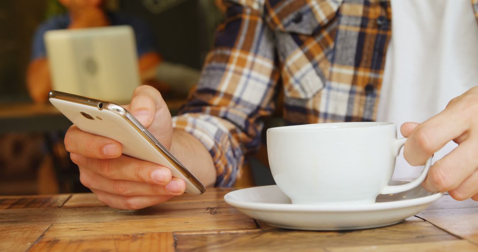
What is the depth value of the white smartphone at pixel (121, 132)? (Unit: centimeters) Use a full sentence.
From the viewpoint of this photo, the white smartphone at pixel (121, 132) is 58 cm away.
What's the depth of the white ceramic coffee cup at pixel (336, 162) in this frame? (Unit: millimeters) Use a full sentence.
In this image, the depth of the white ceramic coffee cup at pixel (336, 162) is roughly 539 mm.
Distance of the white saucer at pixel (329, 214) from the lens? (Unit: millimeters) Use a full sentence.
Looking through the camera, the white saucer at pixel (329, 214) is about 513 mm away.
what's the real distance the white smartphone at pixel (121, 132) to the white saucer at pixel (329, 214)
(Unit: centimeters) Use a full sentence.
The white smartphone at pixel (121, 132) and the white saucer at pixel (329, 214) are 17 cm apart.
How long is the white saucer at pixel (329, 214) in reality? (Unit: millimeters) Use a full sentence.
The physical length of the white saucer at pixel (329, 214) comes to roughly 151 mm.
